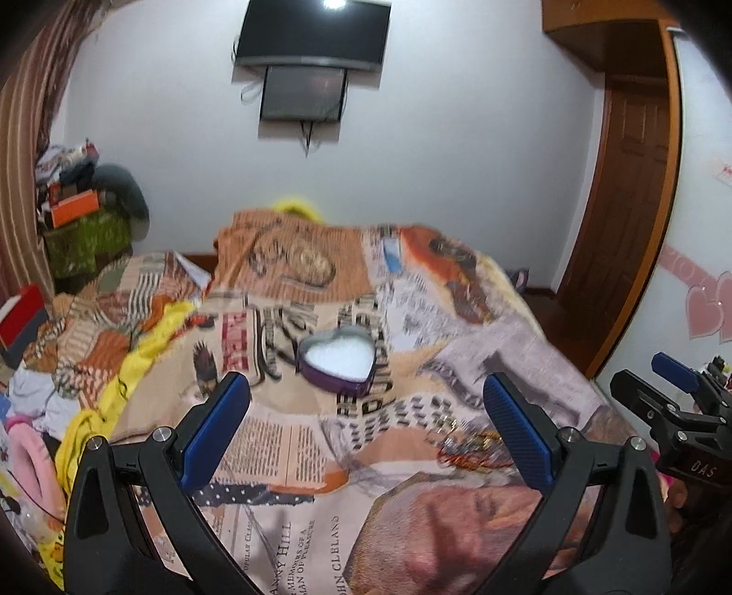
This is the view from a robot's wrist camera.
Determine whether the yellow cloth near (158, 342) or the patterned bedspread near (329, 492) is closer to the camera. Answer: The patterned bedspread is in front.
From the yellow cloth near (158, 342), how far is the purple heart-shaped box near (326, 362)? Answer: Just about 29.1 centimeters.
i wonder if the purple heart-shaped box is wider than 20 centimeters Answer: No.
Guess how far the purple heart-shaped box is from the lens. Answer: Looks like 34.0 centimeters.
